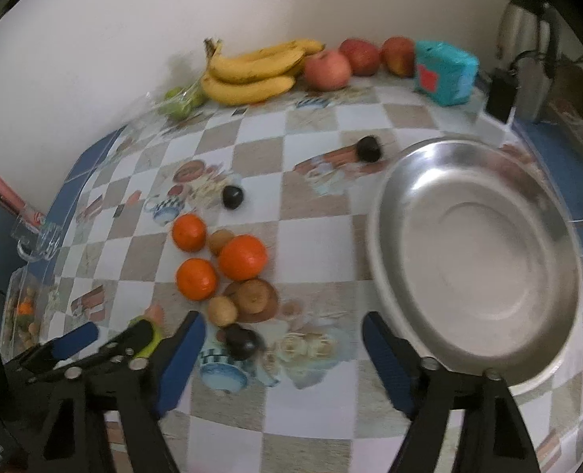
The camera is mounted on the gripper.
[request] Calculate the distance from the spot at (469,178) to the spot at (213,161). Answer in inches. Roughly is fine. Spell it out.
[reply] twelve inches
[request] Calculate the distance from the steel dish @ (402,199) to the dark fruit @ (241,340). Answer in inches. Roughly is fine. Spell it out.
[reply] seven inches
[request] Calculate the distance from the spot at (459,270) to the spot at (485,179). Answer in inches. Roughly is fine. Spell it out.
[reply] five inches
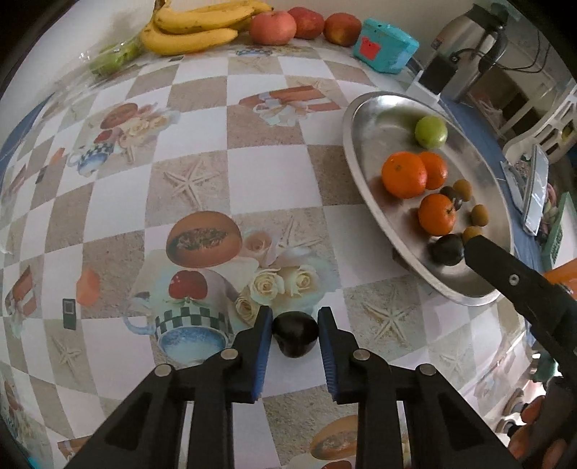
[request] Calculate the distance from the small dark plum @ (295,333) to the green fruit @ (430,131). Answer in inches. Roughly is fine. Spell it out.
[reply] nine inches
[request] Calculate the distance from the spot at (329,143) to the spot at (148,308). Answer in inches. Roughly is fine. Spell it out.
[reply] eight inches
[request] Calculate the distance from the spot at (264,254) to the spot at (354,423). Answer in inches. Roughly is fine. Spell it out.
[reply] five inches
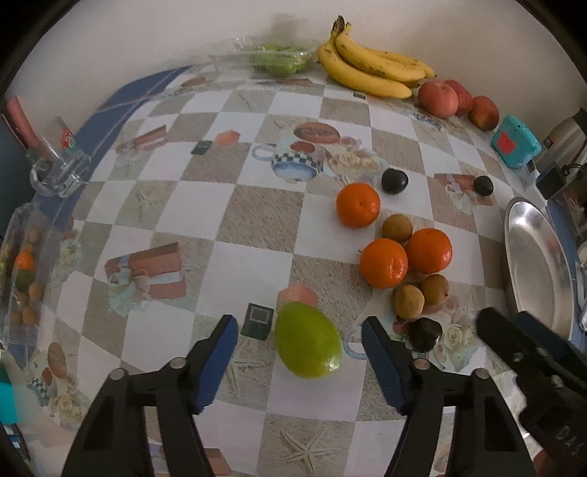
[request] Calculate the distance from the green mango @ (310,339) to the spot at (478,308). Answer in inches. Roughly is fine. Spell it out.
[reply] seven inches
[request] Calculate the distance from the spot at (391,274) to the checked tablecloth @ (256,227). Answer in inches. Roughly is fine. Spell it out.
[reply] four inches
[request] Calculate the distance from the spot at (266,74) to the spot at (326,263). Answer in inches. Roughly is fine. Spell it out.
[reply] fourteen inches
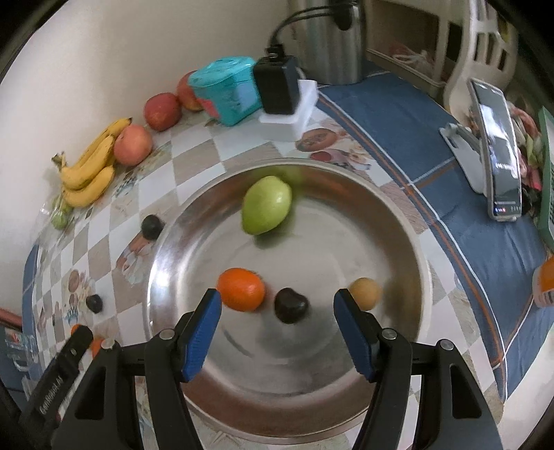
[request] Calculate the distance from the dark fruit @ (290,305) to the steel bowl @ (398,222). Answer in inches. Roughly is fine. Spell it out.
[reply] four inches
[request] Calculate the distance from the black adapter @ (277,85) to the green fruit @ (266,205). Answer in inches. Roughly is fine. Spell it out.
[reply] five inches
[request] Calculate the distance from the small brown fruit @ (365,293) to the spot at (182,74). Answer in inches. Roughly is fine. Spell it out.
[reply] nineteen inches
